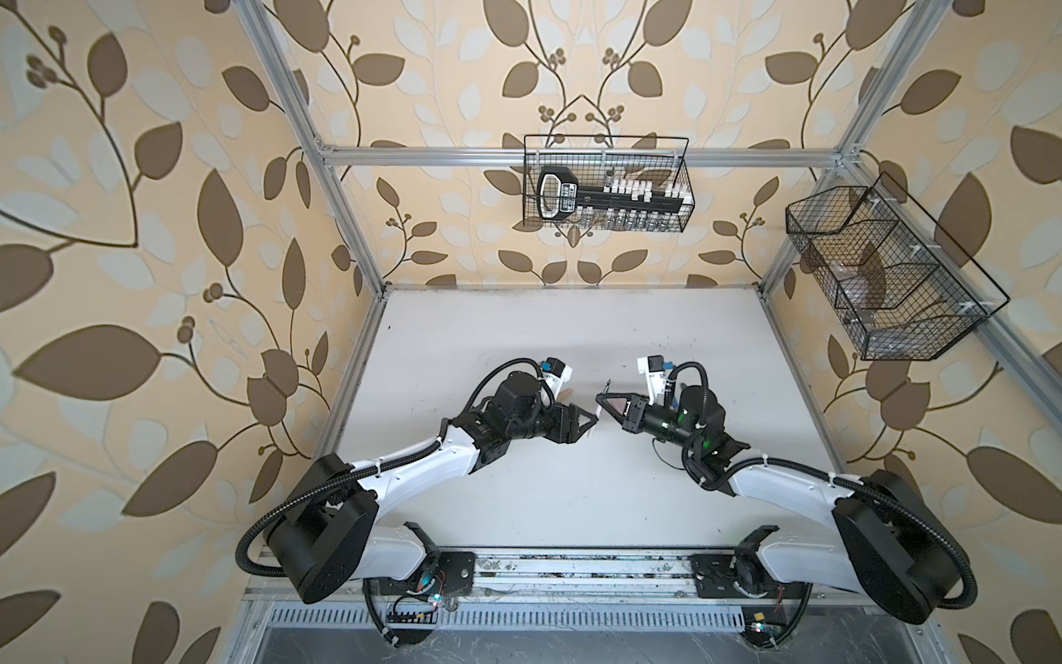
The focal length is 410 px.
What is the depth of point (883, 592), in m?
0.44
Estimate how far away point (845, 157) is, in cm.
90.6
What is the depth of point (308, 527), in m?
0.45
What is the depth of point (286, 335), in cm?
85.5
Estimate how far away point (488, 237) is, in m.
1.13
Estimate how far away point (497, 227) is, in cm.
109.6
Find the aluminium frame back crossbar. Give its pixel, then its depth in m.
(324, 155), 0.923 m
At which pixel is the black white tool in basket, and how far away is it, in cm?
(559, 193), 84.6 cm
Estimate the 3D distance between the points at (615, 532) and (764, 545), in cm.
27.0
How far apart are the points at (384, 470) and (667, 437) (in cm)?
46.5
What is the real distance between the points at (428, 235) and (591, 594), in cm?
92.1
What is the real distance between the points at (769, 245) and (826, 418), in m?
0.48
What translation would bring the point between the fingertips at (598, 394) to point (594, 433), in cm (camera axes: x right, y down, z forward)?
-0.7, 7.5, -0.4
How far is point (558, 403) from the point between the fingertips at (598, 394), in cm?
9.9
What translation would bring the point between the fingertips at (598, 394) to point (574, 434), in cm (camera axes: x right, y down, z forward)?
-5.2, 5.9, -7.6
